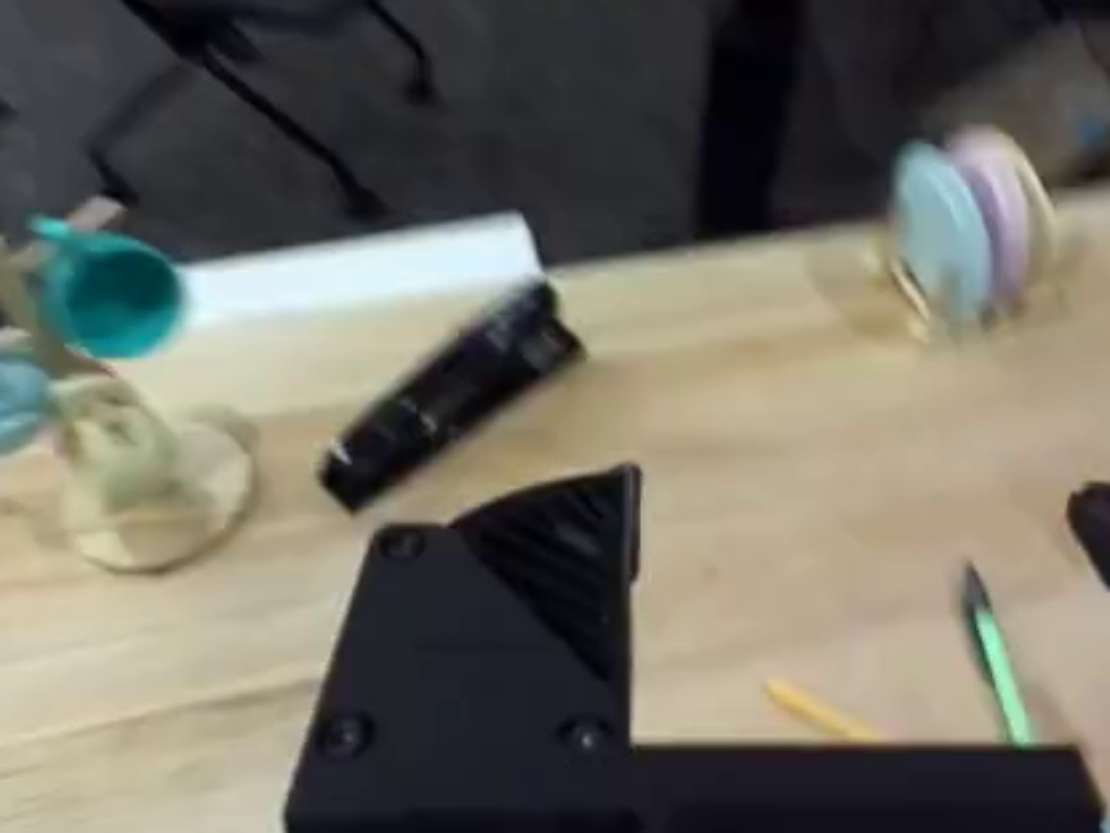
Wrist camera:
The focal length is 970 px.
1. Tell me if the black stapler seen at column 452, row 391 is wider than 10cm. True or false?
false
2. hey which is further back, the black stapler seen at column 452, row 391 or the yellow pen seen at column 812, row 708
the black stapler
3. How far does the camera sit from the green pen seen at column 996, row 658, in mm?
around 508mm
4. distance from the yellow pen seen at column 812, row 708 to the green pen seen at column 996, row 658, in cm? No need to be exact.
around 10cm
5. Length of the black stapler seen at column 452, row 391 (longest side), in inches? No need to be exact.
around 7in
